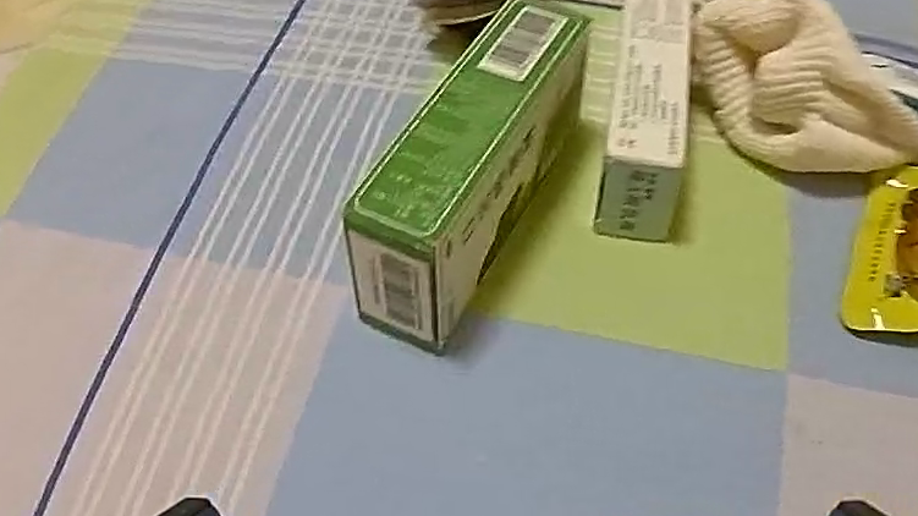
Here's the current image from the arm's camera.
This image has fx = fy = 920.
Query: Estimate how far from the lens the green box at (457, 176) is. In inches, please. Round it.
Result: 10 in
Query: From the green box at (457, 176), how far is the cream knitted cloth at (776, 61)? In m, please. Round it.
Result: 0.13 m
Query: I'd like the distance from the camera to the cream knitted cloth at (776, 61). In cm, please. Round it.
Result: 32 cm
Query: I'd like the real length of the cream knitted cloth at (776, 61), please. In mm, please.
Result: 85 mm
